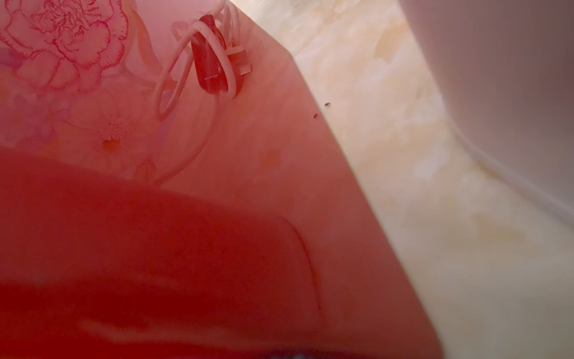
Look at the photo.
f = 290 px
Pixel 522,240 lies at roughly 9 cm from the camera.
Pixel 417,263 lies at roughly 10 cm from the camera.
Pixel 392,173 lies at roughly 12 cm from the camera.
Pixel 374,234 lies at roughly 11 cm from the camera.
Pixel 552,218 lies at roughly 9 cm from the camera.
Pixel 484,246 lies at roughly 10 cm from the camera.
